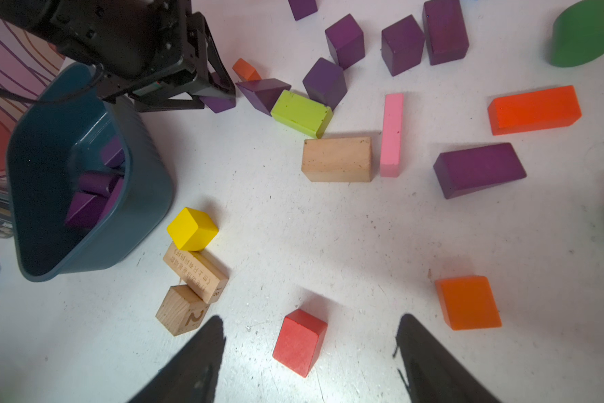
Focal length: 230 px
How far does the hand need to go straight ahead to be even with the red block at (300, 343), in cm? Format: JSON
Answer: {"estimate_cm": 4.8}
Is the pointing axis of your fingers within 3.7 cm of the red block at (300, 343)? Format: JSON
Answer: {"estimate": false}
